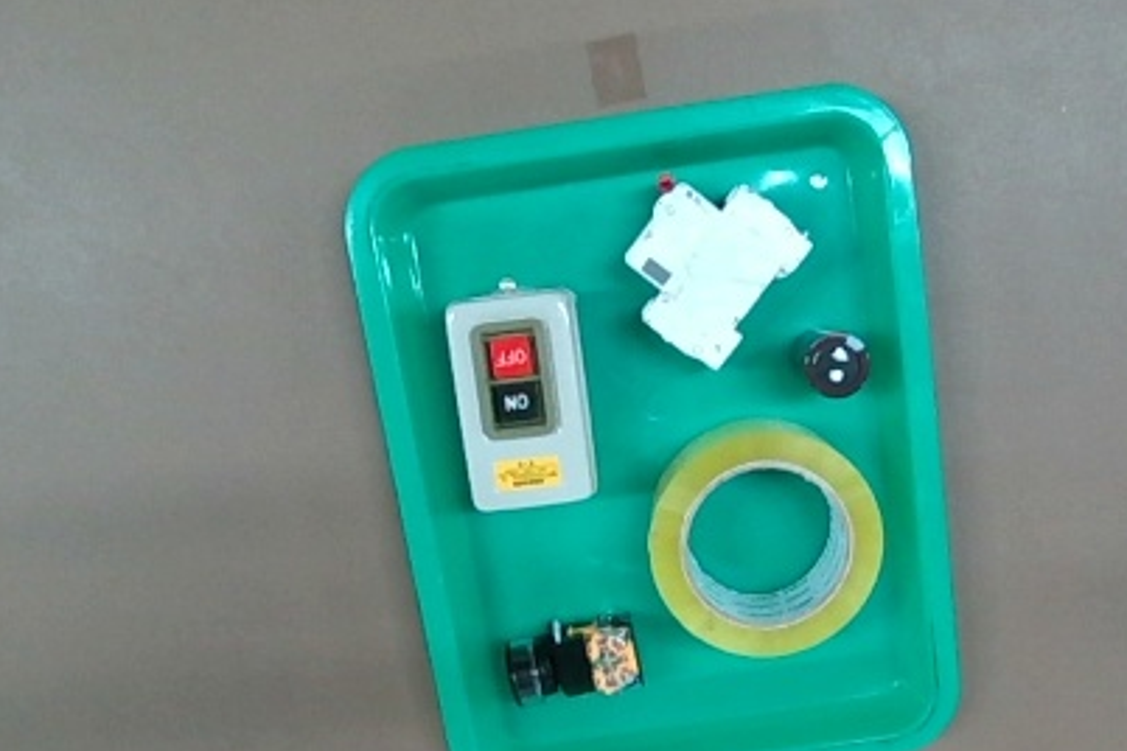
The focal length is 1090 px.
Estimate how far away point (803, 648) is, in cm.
58.0
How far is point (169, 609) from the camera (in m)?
0.571
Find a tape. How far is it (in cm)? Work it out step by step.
Pixel: (789, 620)
Edge pixels: (765, 421), (765, 657)
Apparent span = 657 − 421 = 236 px
Actual span ≈ 11.4 cm
Depth = focal length × actual span ÷ apparent span = 1090 × 11.4 ÷ 236 = 52.7 cm
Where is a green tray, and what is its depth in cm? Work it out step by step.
Pixel: (545, 205)
Edge pixels: (395, 488), (934, 410)
Apparent span = √((934 − 395)² + (488 − 410)²) = 545 px
Actual span ≈ 26.3 cm
Depth = focal length × actual span ÷ apparent span = 1090 × 26.3 ÷ 545 = 52.6 cm
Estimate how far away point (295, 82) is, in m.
0.514
